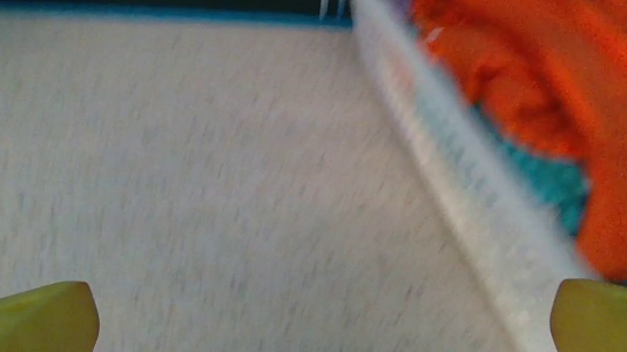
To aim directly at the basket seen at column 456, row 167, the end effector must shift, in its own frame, down.
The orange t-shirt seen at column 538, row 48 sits 221 mm from the gripper's fingertips.
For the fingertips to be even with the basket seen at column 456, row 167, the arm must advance 158 mm.
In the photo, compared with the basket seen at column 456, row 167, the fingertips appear lower.
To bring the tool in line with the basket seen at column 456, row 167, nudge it right.
